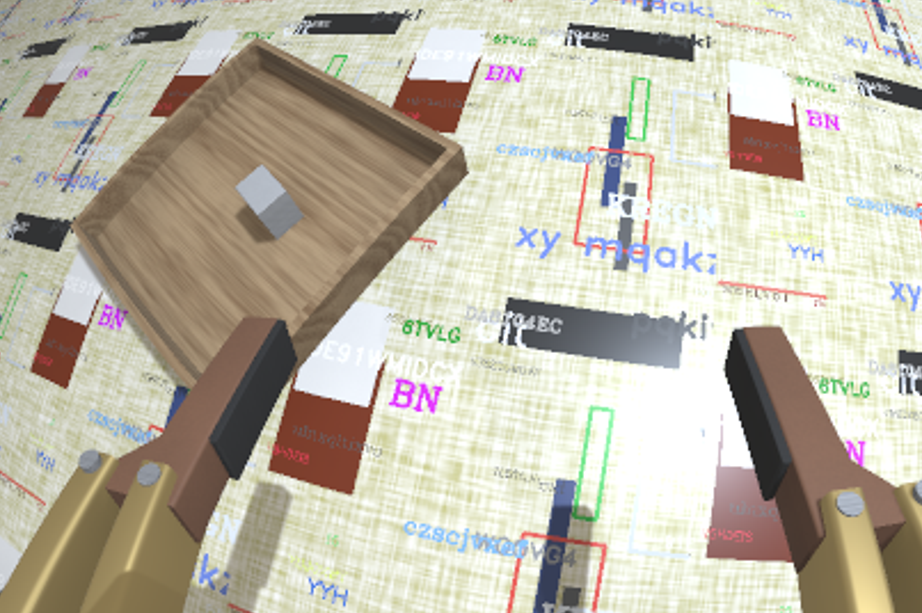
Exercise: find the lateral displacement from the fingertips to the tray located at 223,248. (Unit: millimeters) Left by 163 millimeters.
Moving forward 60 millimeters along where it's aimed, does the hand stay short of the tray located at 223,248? Yes.
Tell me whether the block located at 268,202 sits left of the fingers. Yes.
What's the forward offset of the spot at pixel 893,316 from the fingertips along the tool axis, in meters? 0.106 meters.
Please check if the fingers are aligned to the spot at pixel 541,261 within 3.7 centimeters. No.
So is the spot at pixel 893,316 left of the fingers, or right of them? Right.
